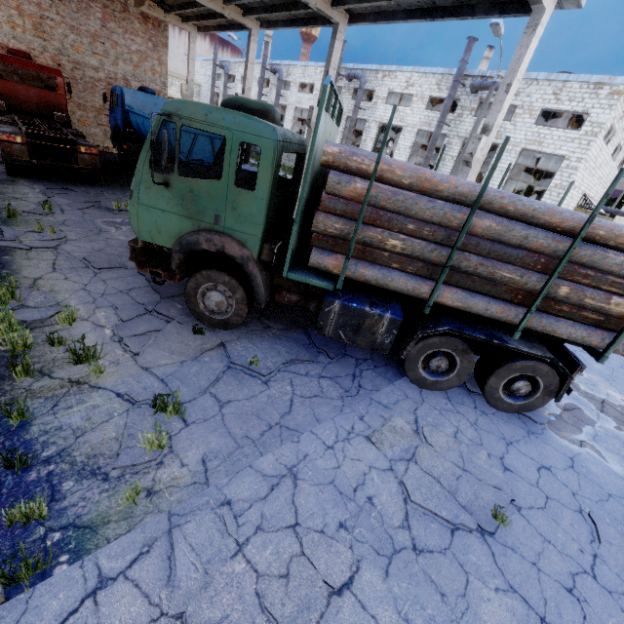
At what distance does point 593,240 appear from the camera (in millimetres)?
4379

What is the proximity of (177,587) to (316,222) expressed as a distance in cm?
441

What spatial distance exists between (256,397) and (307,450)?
1.16 metres

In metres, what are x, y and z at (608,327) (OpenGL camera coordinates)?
(4.77, -0.24, -5.01)

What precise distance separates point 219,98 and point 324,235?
2277 inches

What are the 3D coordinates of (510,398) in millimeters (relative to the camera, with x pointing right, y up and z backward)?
(3816, -1659, -6000)

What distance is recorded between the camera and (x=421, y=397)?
231 inches

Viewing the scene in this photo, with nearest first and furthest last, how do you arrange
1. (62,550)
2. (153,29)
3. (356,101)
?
(62,550) < (153,29) < (356,101)

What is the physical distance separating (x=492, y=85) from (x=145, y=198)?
63.1 feet

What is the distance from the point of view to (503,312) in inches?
195

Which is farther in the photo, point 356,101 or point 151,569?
point 356,101

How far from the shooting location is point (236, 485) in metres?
3.62

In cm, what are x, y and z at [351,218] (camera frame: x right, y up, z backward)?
(61, 144, -482)

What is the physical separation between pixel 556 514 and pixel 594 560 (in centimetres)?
54

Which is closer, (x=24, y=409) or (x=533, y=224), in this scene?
(x=24, y=409)

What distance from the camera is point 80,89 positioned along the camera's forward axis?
17.7 metres

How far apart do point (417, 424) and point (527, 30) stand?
32.1 feet

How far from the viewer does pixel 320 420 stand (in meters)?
4.77

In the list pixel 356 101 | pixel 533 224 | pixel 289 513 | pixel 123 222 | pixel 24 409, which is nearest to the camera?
pixel 289 513

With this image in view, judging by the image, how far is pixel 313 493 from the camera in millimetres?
3752

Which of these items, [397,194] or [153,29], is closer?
[397,194]

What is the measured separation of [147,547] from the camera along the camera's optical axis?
115 inches

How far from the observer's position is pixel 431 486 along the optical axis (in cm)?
424
